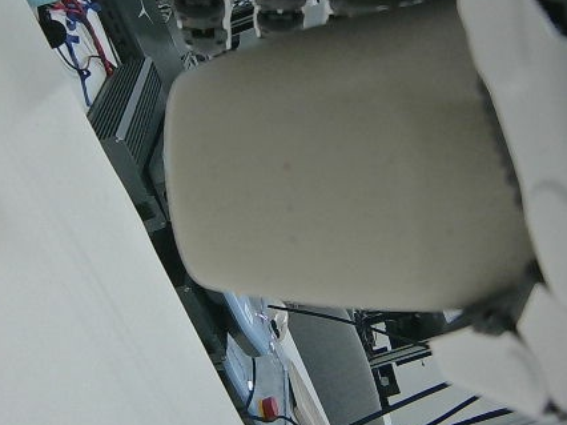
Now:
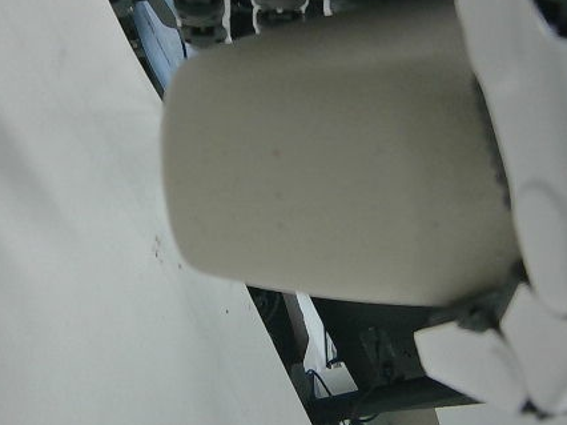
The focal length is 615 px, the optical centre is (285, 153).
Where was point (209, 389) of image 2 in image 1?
out of view
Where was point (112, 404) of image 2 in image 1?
out of view
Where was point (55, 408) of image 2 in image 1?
out of view
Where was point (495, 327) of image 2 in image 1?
on the gripper
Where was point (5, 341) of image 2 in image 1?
out of view
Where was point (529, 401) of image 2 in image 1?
on the gripper
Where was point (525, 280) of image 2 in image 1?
on the gripper
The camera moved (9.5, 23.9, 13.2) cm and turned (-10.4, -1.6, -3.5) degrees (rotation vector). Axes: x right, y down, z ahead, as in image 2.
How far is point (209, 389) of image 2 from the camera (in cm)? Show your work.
Match in image 1: out of view, so can't triangulate
Estimated depth ≈ 52.8 cm
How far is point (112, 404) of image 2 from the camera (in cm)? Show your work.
Match in image 1: out of view, so can't triangulate
Estimated depth ≈ 37.9 cm
